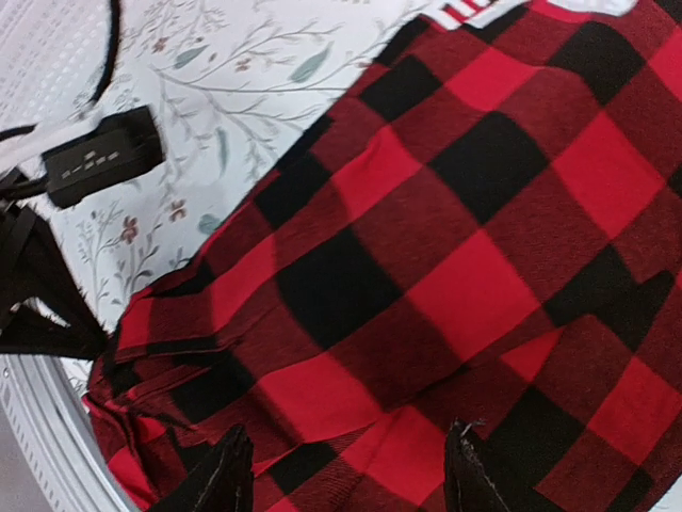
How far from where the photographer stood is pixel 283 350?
0.15 m

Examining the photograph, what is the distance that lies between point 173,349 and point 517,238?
0.488 feet

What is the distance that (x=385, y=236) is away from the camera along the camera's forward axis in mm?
141

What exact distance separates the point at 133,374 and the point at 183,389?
1.02 inches

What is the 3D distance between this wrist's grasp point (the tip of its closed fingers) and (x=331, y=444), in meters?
0.06

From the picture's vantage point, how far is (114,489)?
0.19m

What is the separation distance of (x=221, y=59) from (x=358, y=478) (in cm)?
26.3

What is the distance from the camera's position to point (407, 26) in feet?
0.54

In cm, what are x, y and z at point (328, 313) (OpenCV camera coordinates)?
(-0.6, 2.3, 14.3)

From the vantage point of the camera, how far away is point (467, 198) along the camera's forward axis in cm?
13.1

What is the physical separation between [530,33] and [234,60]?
182 millimetres

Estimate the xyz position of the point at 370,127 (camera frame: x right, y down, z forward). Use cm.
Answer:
(1.3, -5.9, 16.3)

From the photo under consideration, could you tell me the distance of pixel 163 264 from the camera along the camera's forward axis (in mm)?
202

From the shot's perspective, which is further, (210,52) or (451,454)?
(210,52)

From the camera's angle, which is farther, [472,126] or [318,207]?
[318,207]

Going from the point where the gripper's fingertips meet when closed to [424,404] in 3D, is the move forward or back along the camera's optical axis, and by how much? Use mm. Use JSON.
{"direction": "forward", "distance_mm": 44}

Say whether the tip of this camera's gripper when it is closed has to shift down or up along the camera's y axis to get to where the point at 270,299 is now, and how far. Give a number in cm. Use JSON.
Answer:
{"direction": "up", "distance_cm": 3.3}

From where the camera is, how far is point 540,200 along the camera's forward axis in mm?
121

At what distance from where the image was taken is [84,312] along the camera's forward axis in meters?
0.15

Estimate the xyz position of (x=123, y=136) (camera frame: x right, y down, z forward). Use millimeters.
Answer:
(-80, -43, 112)

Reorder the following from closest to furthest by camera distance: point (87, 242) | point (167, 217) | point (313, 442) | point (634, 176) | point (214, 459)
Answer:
1. point (214, 459)
2. point (634, 176)
3. point (313, 442)
4. point (167, 217)
5. point (87, 242)

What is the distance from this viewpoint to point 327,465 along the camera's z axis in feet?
0.48

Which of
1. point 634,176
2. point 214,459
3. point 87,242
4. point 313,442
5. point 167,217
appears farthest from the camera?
point 87,242

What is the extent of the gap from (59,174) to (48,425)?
264mm

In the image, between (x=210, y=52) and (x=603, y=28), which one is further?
(x=210, y=52)

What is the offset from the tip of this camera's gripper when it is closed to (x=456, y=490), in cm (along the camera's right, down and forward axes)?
(2.9, 1.0, -1.4)

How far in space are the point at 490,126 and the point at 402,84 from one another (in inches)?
2.01
